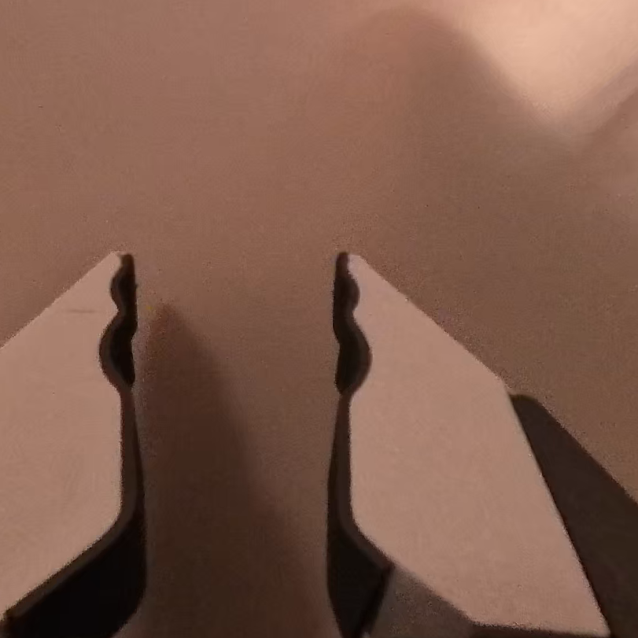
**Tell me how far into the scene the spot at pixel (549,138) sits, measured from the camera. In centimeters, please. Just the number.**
25.5

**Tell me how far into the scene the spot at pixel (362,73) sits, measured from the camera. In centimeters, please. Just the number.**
23.2

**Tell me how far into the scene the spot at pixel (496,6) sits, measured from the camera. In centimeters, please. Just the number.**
27.6

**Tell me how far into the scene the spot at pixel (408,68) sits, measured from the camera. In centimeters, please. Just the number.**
24.2

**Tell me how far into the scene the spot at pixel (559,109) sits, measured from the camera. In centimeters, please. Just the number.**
26.5

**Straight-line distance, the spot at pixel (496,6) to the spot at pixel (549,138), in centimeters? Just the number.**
6.6

